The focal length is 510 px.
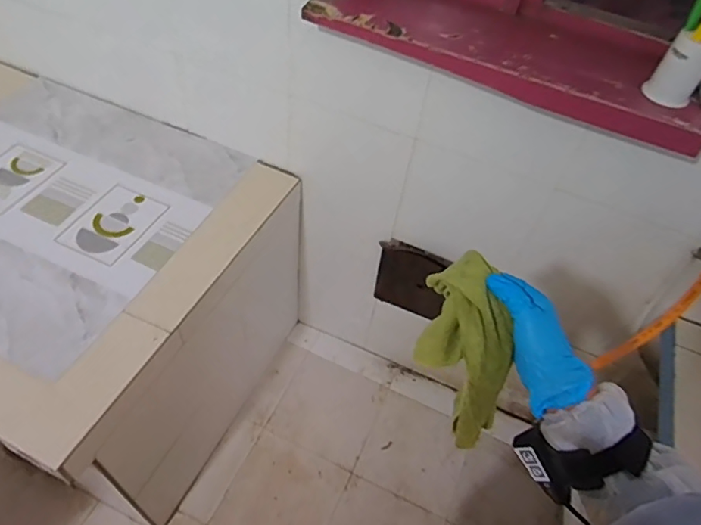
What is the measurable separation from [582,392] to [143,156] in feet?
3.959

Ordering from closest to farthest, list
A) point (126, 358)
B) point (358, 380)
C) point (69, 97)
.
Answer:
point (126, 358) < point (69, 97) < point (358, 380)

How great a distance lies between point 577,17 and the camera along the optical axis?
0.970 metres

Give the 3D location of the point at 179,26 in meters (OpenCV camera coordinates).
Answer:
(-0.391, -0.540, 1.157)

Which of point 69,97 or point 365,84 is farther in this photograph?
point 69,97

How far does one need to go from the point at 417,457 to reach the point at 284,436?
435 mm

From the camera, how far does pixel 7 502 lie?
1.457 m

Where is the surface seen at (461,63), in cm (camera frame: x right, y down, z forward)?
(19.1, -34.4, 87.4)

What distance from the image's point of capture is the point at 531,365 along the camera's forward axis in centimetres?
46.9

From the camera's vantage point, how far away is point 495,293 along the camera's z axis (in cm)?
49.9

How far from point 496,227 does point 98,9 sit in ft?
3.670

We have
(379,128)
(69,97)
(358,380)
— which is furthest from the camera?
(358,380)

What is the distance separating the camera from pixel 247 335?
5.887 ft

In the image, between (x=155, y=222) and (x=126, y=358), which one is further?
(x=155, y=222)

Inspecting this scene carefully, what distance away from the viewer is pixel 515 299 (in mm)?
480

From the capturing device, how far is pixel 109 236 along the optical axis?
113.8 centimetres

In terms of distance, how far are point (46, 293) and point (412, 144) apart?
2.738 feet

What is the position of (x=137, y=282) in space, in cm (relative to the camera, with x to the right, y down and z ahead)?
(-45.2, 4.3, 107.6)

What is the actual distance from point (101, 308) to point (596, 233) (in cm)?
108.3

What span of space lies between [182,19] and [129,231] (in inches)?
19.38

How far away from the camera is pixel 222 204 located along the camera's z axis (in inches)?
47.82

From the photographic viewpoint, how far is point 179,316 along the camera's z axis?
3.476 ft

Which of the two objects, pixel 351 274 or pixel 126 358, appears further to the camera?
pixel 351 274
